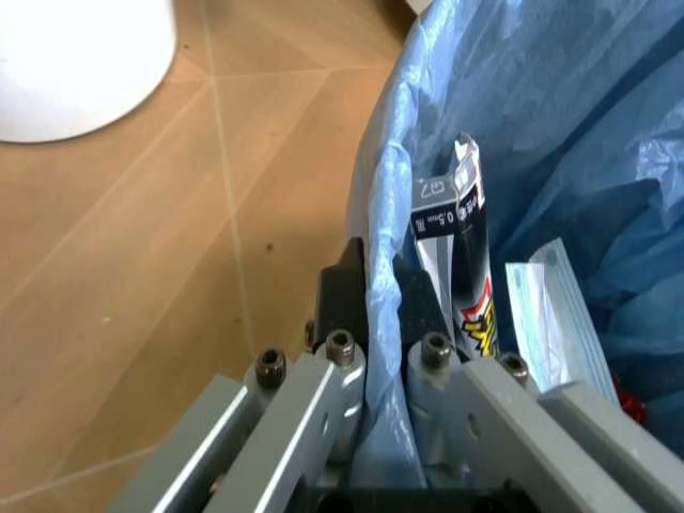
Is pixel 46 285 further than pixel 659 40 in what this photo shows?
Yes

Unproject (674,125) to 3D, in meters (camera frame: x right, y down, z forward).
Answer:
(0.152, -0.044, 0.156)

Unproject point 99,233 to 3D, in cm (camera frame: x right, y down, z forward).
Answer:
(-29.3, -2.1, 42.0)

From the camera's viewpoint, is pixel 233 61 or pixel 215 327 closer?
pixel 215 327

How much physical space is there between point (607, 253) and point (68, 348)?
18.86 inches

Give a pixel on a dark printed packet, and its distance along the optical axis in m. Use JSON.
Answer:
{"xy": [463, 267], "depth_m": 0.152}

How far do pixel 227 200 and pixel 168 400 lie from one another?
8.07 inches

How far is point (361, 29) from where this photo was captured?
680 millimetres

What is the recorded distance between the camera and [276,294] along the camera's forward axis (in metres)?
0.439

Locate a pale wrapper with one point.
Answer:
[555, 325]

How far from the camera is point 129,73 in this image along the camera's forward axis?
46.2 cm

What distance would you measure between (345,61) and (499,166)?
0.498m

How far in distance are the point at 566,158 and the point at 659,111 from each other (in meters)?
0.047

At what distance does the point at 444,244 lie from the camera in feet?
0.494

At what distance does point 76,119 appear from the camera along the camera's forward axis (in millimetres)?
443

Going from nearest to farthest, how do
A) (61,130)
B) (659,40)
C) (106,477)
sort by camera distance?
(659,40)
(106,477)
(61,130)

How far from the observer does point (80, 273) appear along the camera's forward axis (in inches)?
15.66

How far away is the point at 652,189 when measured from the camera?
0.542 ft

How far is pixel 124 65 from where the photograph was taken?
450 mm
